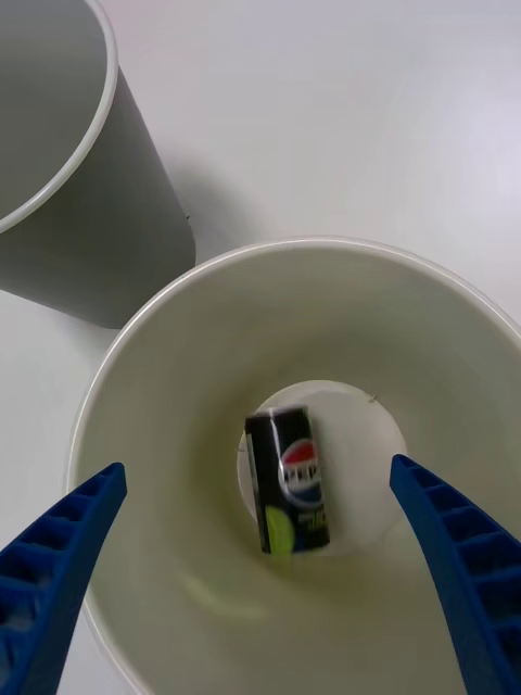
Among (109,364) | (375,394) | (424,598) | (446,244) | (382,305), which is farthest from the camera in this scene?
(446,244)

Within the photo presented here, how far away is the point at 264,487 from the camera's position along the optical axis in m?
0.333

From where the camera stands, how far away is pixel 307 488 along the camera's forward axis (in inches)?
13.04

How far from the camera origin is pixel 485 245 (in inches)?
16.22

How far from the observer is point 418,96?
0.463 m

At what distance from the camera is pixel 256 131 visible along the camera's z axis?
19.05 inches

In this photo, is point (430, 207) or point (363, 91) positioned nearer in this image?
point (430, 207)

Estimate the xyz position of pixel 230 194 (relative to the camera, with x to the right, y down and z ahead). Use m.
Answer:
(-0.028, -0.172, 0.469)

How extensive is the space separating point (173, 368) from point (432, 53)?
1.581ft

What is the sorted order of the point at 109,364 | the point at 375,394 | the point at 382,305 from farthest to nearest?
the point at 375,394 > the point at 382,305 > the point at 109,364

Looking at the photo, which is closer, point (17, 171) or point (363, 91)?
point (17, 171)

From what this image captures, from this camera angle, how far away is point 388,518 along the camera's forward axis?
36.5 centimetres

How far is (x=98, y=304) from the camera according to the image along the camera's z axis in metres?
0.371

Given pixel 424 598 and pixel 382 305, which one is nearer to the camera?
pixel 382 305

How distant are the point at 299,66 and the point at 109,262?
36.1 cm

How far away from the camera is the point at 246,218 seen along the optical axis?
459 mm

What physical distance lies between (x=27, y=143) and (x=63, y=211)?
18.5 centimetres

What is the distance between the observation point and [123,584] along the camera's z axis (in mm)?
189

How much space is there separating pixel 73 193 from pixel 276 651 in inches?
10.67

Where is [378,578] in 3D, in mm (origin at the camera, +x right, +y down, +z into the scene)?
(90, 168, 311)

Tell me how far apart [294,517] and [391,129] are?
0.407 meters

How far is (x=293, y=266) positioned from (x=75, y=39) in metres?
0.240

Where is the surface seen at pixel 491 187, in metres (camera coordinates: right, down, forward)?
(0.237, -0.165, 0.425)
